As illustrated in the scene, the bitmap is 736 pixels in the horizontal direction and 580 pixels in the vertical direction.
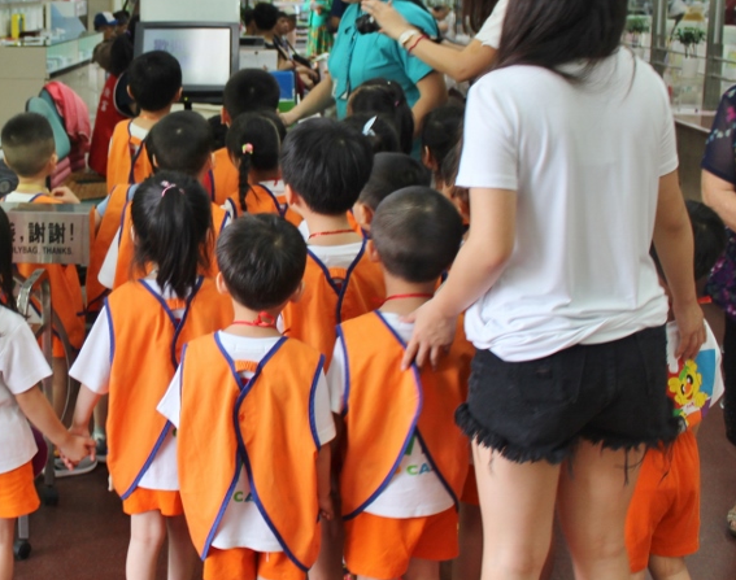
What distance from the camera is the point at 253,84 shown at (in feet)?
12.3

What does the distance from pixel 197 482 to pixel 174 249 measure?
48 centimetres

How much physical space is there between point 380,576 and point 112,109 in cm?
298

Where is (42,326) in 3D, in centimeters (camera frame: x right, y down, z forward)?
(-84, 9, 280)

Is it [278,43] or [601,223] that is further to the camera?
[278,43]

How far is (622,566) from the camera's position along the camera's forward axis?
6.12ft

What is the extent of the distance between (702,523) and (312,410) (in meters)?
1.67

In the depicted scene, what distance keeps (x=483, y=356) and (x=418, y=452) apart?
0.40m

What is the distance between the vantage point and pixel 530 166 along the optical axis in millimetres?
1657

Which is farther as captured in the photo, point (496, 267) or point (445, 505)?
point (445, 505)

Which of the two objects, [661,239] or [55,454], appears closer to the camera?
[661,239]

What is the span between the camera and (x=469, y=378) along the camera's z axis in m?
1.96

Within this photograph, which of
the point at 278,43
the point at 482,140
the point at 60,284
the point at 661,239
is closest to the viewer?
the point at 482,140

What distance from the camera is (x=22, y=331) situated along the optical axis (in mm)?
2252

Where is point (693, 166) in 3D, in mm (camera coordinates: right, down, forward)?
(1757, -666, 5890)

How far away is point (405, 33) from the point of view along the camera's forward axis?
2879mm

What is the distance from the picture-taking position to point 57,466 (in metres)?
3.29

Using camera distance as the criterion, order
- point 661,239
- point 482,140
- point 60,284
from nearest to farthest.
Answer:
point 482,140 → point 661,239 → point 60,284

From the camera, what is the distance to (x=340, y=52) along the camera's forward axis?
12.0ft

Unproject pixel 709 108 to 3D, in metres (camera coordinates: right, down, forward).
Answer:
(1.98, -1.06, 6.34)

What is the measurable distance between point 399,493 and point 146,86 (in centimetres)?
185

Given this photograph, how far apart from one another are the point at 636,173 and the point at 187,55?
385 cm

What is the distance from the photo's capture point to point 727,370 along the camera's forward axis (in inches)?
119
